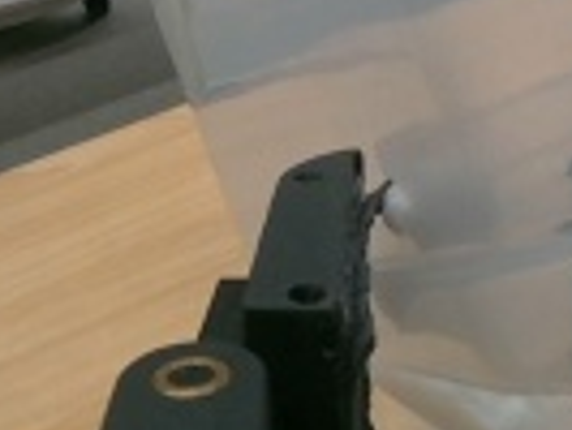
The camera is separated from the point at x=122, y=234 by 17.4 in.
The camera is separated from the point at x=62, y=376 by 14.9 in.
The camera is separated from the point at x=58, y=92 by 69.5 in.
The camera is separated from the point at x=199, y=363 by 3.0 in.
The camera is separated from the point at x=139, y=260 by 16.7 in.
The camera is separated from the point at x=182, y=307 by 15.6 in.
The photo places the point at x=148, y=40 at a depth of 73.7 in.
